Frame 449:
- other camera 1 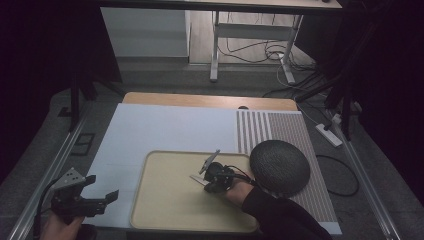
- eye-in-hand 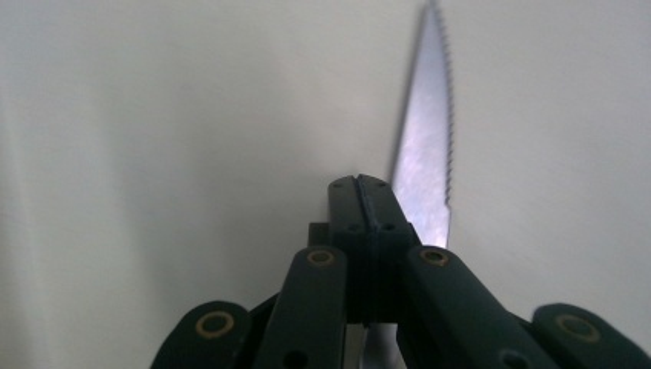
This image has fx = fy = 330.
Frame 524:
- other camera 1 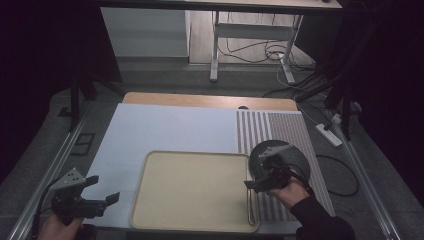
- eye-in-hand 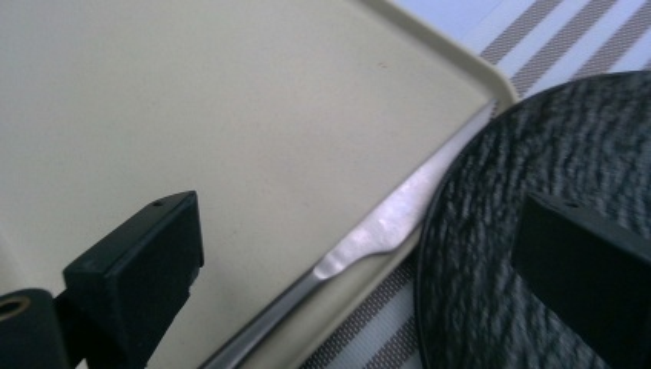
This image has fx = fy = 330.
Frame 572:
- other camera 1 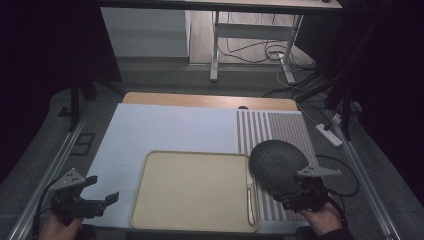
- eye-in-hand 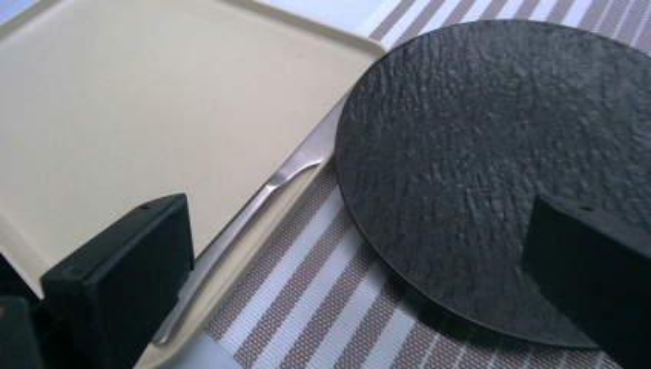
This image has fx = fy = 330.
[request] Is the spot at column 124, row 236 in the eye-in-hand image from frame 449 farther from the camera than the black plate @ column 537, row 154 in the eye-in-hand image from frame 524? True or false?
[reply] false
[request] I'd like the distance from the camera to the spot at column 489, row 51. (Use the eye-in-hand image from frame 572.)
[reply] 23.0 cm
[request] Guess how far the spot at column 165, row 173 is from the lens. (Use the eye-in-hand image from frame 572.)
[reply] 23.8 cm
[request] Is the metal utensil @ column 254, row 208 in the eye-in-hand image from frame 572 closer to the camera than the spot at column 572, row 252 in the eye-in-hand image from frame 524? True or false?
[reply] false
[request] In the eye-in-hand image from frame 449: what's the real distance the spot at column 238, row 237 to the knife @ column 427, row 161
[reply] 7.1 cm
